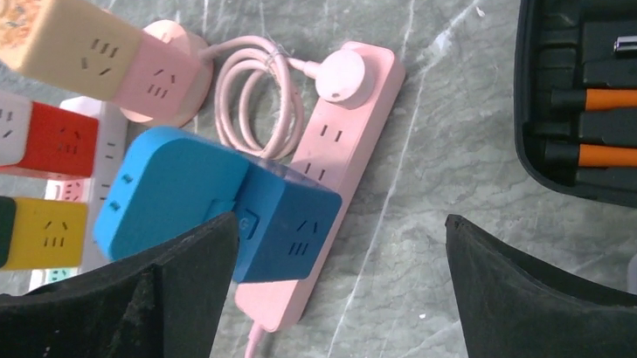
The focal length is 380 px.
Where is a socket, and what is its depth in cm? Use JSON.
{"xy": [4, 109], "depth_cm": 29.2}
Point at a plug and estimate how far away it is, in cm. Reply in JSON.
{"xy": [61, 42], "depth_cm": 22.5}
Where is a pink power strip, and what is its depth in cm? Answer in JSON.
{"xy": [344, 127], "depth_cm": 25.0}
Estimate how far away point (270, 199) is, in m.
0.193
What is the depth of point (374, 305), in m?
0.250
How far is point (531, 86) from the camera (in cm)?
20.8
